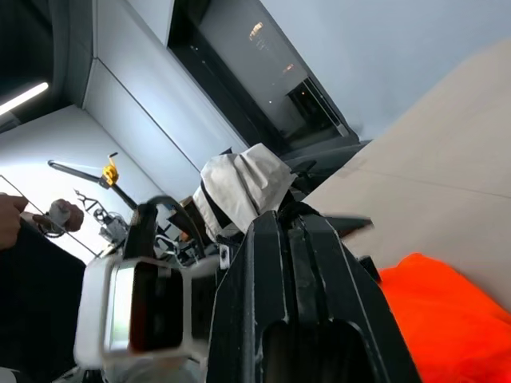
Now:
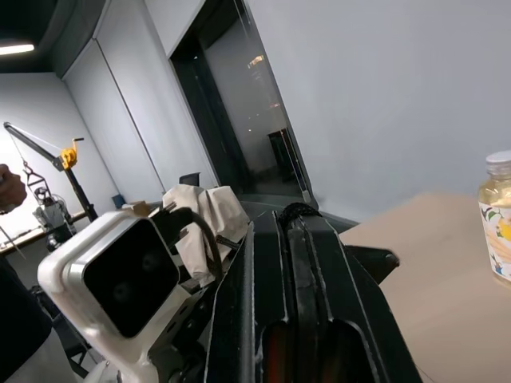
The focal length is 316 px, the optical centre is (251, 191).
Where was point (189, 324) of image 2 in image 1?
moved
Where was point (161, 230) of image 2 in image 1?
moved
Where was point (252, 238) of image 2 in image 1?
on the gripper
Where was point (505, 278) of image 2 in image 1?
out of view
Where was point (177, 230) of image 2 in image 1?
moved
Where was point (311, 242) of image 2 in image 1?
on the gripper
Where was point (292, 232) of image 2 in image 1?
on the gripper
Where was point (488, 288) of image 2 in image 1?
out of view
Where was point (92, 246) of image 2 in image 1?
moved
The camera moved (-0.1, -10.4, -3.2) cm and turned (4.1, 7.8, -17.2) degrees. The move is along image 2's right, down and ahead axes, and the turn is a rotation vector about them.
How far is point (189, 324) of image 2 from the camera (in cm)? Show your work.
Same point in image 1: it moved, so can't triangulate
Estimated depth ≈ 15.9 cm
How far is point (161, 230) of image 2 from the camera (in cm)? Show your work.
Same point in image 1: it moved, so can't triangulate
Estimated depth ≈ 15.9 cm
